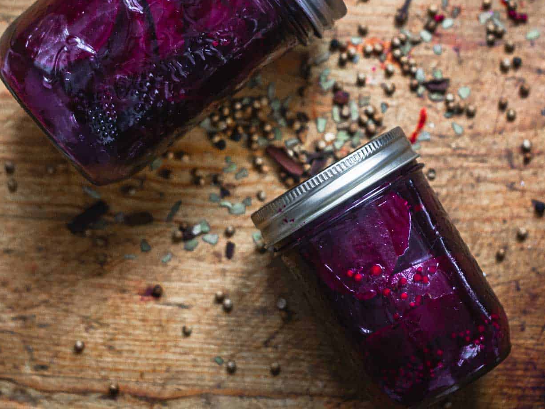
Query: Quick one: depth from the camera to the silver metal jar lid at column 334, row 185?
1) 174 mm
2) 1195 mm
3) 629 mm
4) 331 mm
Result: 4
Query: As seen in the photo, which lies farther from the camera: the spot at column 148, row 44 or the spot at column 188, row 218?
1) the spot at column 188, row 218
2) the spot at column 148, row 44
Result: 1
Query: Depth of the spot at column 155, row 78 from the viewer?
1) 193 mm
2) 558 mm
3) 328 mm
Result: 3
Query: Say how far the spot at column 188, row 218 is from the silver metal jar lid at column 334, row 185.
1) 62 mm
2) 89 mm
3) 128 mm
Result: 2
